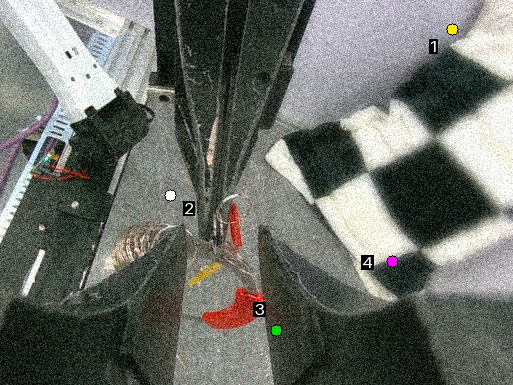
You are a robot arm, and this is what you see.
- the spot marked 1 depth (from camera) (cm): 62.2
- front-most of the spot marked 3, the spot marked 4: spot marked 3
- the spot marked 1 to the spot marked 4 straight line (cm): 41.5
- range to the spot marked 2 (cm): 56.7
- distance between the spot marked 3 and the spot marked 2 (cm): 49.5
